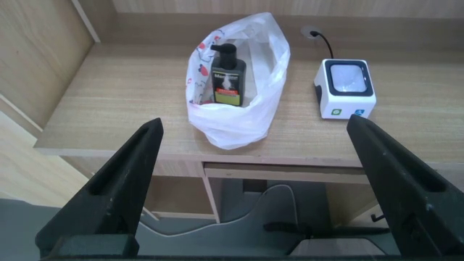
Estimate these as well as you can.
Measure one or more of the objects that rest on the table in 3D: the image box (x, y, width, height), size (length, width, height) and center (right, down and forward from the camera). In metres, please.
white barcode scanner box: [314, 59, 62, 60]; [0.104, 0.094, 0.067]; [0.219, -0.077, 0.490] m

